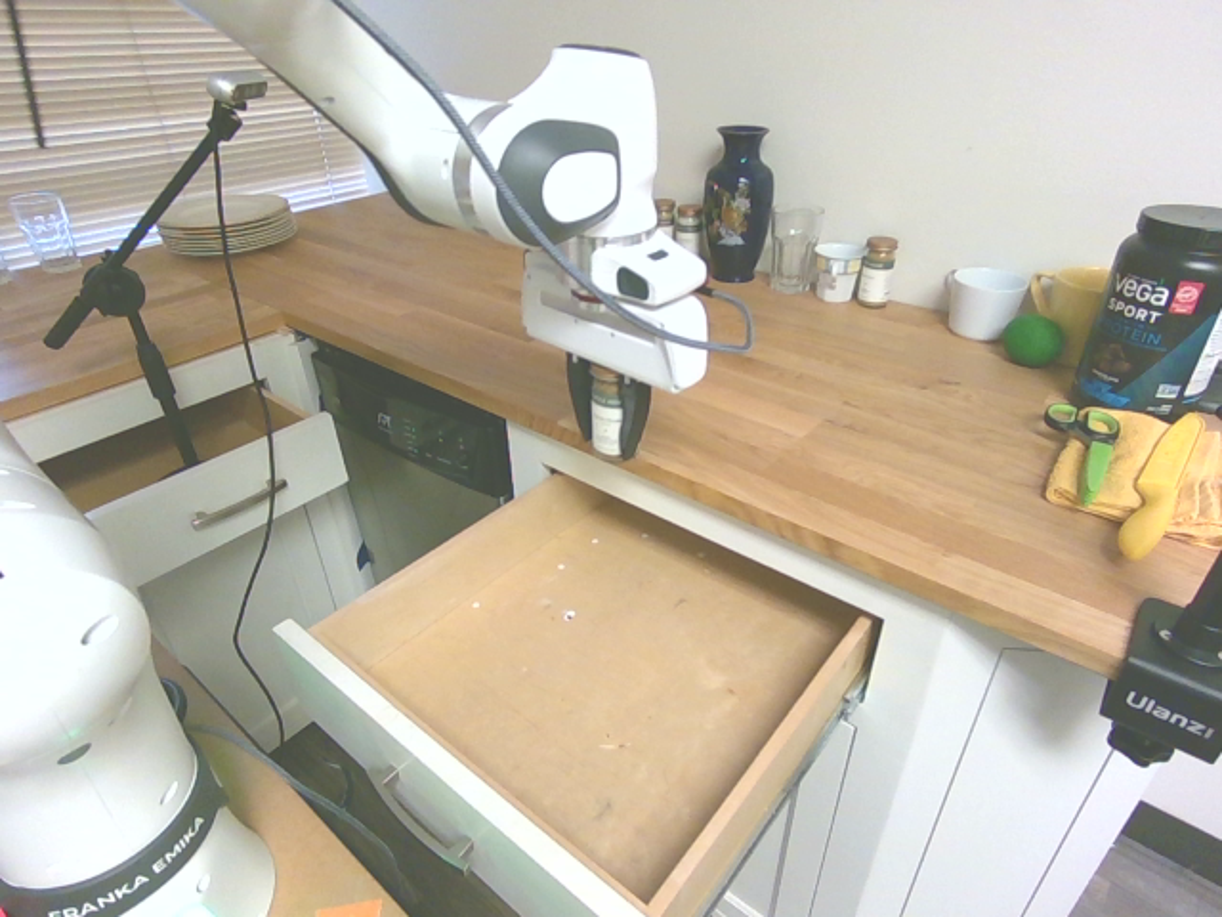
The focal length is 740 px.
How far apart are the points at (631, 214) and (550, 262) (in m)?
0.121
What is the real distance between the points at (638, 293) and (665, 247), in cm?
6.3
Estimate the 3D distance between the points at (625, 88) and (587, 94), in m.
0.032
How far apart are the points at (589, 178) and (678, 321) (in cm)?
13.3
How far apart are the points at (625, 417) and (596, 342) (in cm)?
7.4
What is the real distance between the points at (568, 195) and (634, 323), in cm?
13.8
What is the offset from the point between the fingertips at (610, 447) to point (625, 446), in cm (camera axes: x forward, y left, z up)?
-3.6, -1.4, 0.1
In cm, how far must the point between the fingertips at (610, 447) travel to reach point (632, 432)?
4.7
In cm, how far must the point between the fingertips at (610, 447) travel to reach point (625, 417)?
6.1
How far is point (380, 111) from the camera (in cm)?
52.3
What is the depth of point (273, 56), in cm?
43.5
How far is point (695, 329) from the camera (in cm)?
60.3
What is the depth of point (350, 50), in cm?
48.6
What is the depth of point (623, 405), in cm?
68.0
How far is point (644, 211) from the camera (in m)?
0.591
